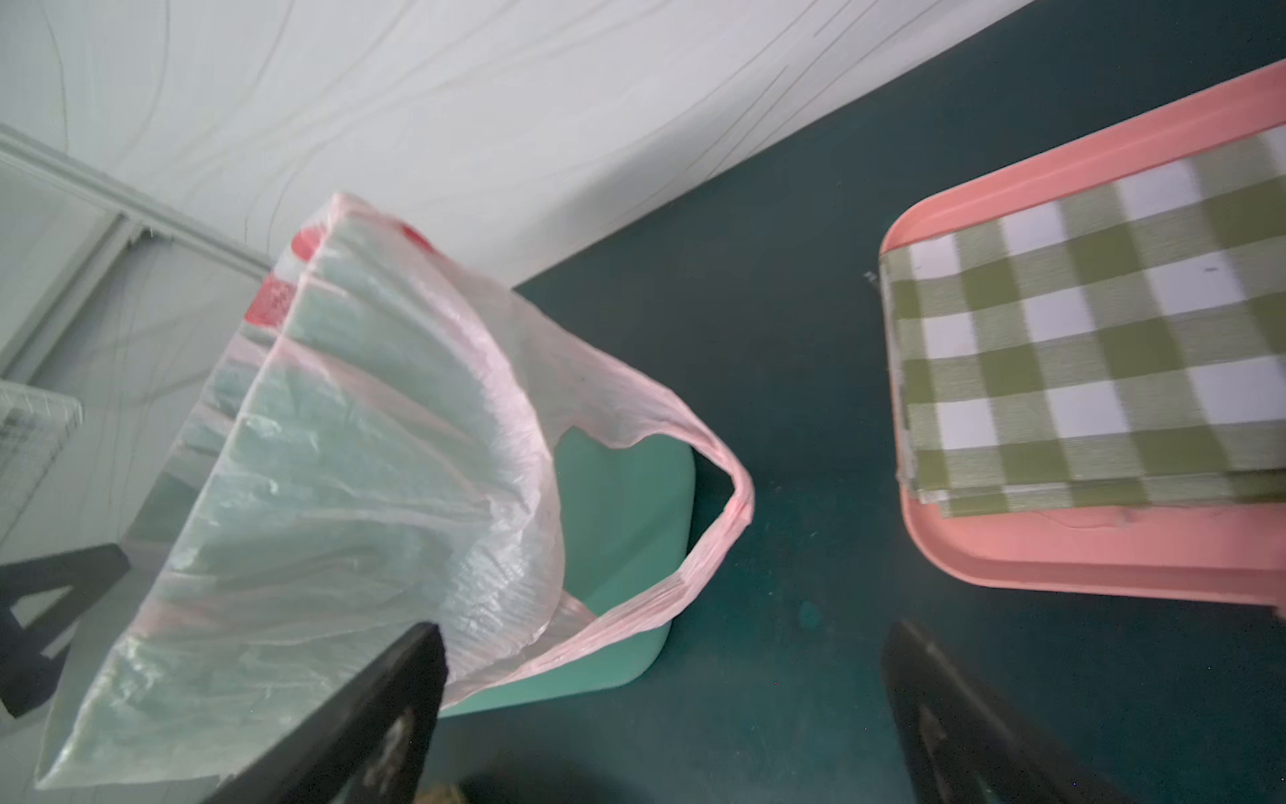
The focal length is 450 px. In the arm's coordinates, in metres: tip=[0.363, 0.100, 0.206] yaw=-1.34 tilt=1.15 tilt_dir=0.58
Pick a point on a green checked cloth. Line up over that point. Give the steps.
Green checked cloth: pixel (1086, 348)
Where the gripper would land: (899, 680)
Offset right in the picture ≈ 0.122 m
Offset up in the picture ≈ 0.127 m
Picture right, in the arm's axes = (cos(yaw), sin(yaw)) = (cos(-1.34), sin(-1.34)) = (0.229, -0.973)
Picture up, in the arm's axes = (-sin(yaw), cos(yaw)) = (0.973, 0.229)
Move = offset right · picture right + offset up · picture up = 0.122 · (0.229, -0.973) + 0.127 · (0.973, 0.229) = (0.152, -0.090) m
New position = tip + move = (0.363, 0.100) + (0.152, -0.090) = (0.515, 0.010) m
Length of the move = √(0.152² + (-0.090)²) = 0.177 m
Lined up before the move (within 0.02 m)? 0.177 ≥ 0.02, so no
